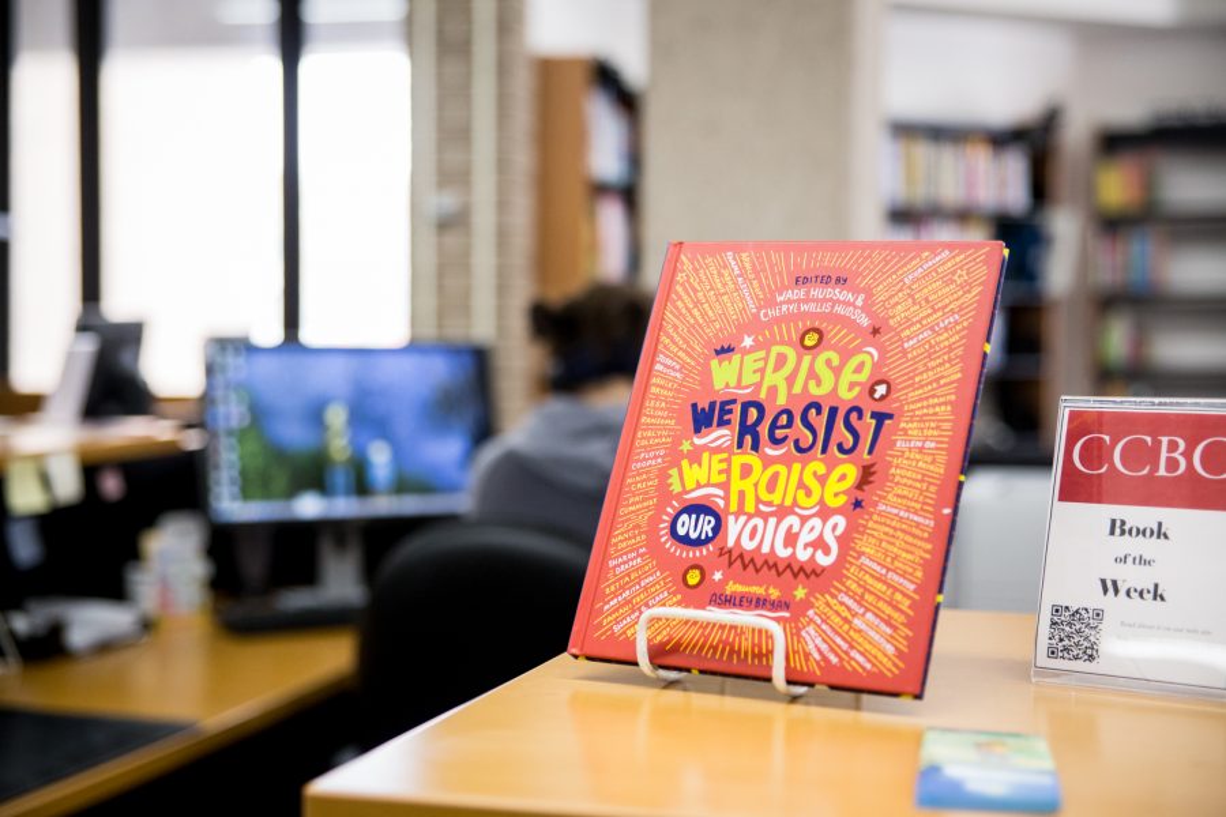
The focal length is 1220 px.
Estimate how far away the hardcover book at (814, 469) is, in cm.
68.2
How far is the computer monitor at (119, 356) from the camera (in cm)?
286.1
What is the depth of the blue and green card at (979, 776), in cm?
51.9
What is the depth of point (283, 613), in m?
2.24
